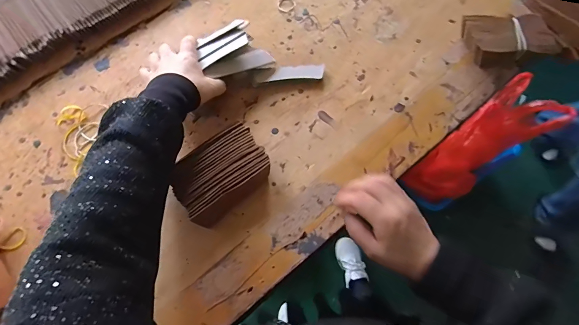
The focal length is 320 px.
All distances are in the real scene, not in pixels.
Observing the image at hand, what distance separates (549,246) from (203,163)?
1.338 metres

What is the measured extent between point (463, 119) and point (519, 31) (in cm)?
16.7

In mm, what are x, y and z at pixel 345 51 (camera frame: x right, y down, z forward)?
(91, -181, 526)

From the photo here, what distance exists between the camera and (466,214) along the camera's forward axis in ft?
4.194

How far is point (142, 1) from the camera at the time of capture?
0.531 metres

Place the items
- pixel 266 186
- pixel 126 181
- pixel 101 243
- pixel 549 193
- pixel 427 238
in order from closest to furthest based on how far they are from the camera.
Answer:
1. pixel 101 243
2. pixel 126 181
3. pixel 427 238
4. pixel 266 186
5. pixel 549 193

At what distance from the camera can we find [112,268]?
0.862ft

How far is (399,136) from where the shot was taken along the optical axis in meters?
0.473

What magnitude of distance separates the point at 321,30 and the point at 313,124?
174 millimetres

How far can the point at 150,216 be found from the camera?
0.333 meters

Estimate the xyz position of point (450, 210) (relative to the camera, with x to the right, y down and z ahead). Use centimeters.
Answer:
(60.9, 18.3, 122.2)

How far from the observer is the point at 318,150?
0.468 meters

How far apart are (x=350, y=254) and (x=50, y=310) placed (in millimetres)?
1028

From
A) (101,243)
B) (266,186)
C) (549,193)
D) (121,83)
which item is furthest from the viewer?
(549,193)

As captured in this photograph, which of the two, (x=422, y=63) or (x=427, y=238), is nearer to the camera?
(x=427, y=238)

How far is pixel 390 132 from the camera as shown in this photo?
0.475 metres

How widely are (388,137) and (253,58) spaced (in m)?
0.231

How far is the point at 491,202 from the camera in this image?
1.256 m

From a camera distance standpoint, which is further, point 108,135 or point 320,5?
point 320,5

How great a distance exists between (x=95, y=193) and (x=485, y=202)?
4.456 feet

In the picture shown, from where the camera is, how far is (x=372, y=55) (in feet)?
1.720

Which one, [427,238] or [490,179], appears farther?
[490,179]

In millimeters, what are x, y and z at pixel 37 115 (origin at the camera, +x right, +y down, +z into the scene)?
(-372, -70, 482)
